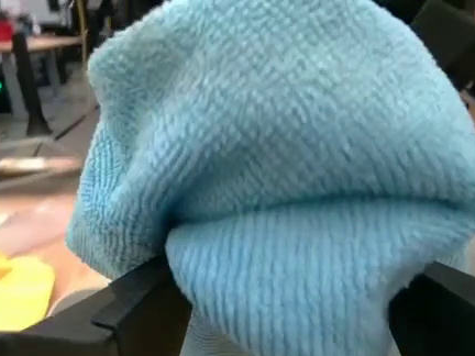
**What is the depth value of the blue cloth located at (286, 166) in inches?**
about 2.9 in

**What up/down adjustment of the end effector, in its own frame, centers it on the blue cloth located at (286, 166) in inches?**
up: 1.4 in

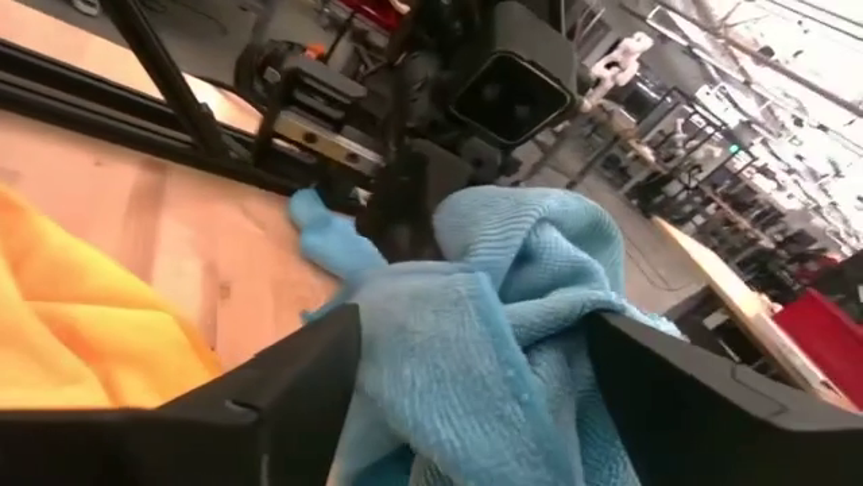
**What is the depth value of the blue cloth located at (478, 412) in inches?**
about 3.6 in

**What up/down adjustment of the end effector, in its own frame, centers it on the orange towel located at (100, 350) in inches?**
down: 3.6 in

